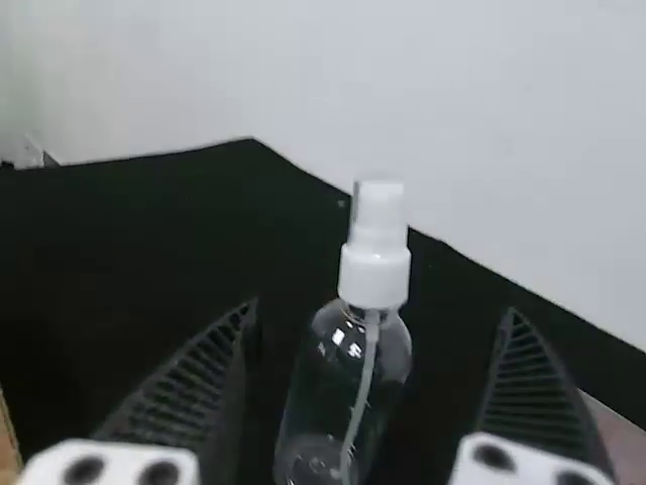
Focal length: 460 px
(1) From where the camera stands, is the spot at pixel <234, 71> or the capped bottle @ <348, 374> closer?
Solution: the capped bottle @ <348, 374>
(2) Work out how much farther the spot at pixel <42, 32> lies from the camera than the spot at pixel <569, 190> does.
Solution: 47.0 centimetres
(3) what's the real distance the spot at pixel <42, 32> to the capped bottle @ <348, 374>
Solution: 95.1 centimetres
(4) Out of the spot at pixel <287, 84> and the spot at pixel <76, 70>, which one is the farther away?
Solution: the spot at pixel <76, 70>
(5) Checking: how far is the spot at pixel <201, 400> from my camera right now?
Solution: 9.1 centimetres
